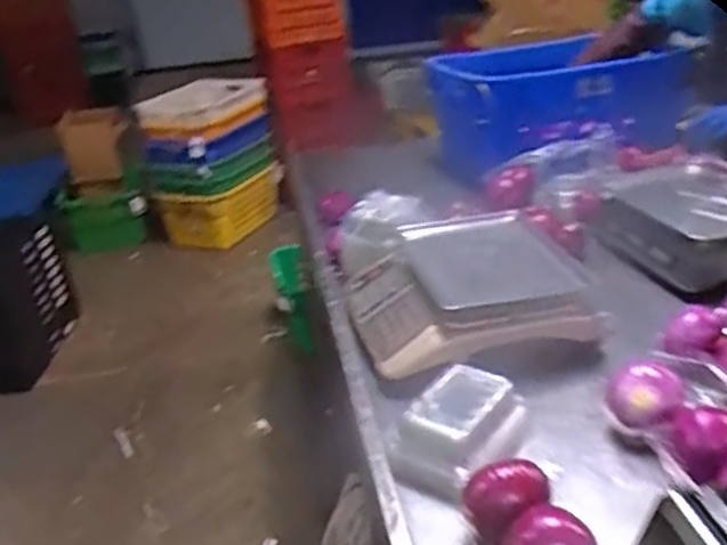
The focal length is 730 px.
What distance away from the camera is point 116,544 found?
1884 mm

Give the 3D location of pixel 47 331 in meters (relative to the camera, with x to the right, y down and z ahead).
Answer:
(-1.161, 0.216, 2.683)

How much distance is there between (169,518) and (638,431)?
1466 millimetres

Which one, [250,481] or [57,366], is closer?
[250,481]

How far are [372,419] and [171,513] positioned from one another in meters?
1.220

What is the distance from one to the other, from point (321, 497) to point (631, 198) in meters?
1.126

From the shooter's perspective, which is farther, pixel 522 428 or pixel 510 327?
pixel 510 327

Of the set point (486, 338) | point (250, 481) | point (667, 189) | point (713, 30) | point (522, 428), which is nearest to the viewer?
point (522, 428)

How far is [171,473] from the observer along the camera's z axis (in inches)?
83.02

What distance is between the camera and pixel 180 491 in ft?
6.725

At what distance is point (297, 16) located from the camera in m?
2.551

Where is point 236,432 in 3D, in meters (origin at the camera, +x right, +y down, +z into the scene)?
(-0.388, 0.491, 2.236)

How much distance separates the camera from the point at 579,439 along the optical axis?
0.943 m

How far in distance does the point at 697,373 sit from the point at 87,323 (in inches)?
90.10

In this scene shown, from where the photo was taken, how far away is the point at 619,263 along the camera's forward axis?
1.459 m

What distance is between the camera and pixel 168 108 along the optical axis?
2.681m

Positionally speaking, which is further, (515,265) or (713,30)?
(713,30)

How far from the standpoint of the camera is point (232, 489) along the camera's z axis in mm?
2041

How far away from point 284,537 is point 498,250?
1081 mm

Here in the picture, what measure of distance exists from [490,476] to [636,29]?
1257mm

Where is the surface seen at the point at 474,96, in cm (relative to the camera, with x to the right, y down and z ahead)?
(23.3, -37.1, 153.7)

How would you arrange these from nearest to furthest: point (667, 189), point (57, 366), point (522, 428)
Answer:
point (522, 428), point (667, 189), point (57, 366)

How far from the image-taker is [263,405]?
2.304 m
